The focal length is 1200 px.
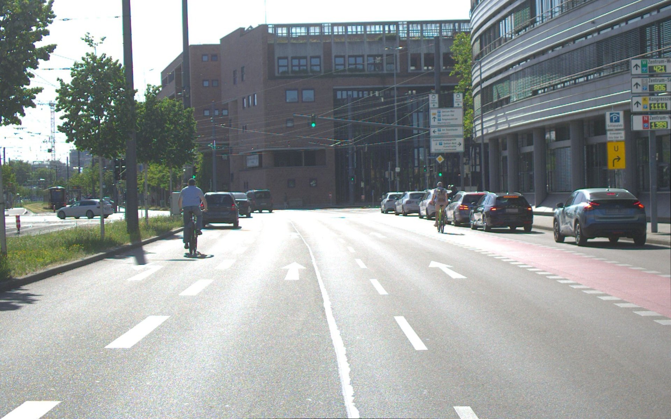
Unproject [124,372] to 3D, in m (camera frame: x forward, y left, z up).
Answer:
(10.25, 1.78, -1.42)

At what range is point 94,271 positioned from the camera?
73.0 feet

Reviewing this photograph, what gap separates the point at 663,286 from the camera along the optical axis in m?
18.3

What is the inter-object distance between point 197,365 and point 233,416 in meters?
2.32

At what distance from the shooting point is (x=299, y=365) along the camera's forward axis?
34.9 feet

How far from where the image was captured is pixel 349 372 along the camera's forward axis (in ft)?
33.8

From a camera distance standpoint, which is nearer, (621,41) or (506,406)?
(506,406)

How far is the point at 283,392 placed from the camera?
9215mm

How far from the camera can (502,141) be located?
71.6m

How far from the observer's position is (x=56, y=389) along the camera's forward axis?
366 inches

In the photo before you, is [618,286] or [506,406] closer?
[506,406]

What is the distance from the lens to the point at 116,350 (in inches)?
457

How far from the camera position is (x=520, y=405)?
8.62 meters

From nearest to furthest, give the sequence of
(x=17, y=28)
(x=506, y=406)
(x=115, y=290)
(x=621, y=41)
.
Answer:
(x=506, y=406) < (x=115, y=290) < (x=17, y=28) < (x=621, y=41)

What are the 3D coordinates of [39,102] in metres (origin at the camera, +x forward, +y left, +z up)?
(23.82, 5.85, 2.03)

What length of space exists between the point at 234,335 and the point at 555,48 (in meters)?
46.3

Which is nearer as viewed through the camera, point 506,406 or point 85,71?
point 506,406

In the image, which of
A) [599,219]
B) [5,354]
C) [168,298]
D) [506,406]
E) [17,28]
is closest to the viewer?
[506,406]

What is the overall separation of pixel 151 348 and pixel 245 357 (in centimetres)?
107

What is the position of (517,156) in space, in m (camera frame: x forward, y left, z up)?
(70.53, -10.85, 2.85)

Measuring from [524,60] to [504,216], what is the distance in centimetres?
2094

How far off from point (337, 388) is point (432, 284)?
958 centimetres

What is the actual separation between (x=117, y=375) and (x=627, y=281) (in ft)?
37.0
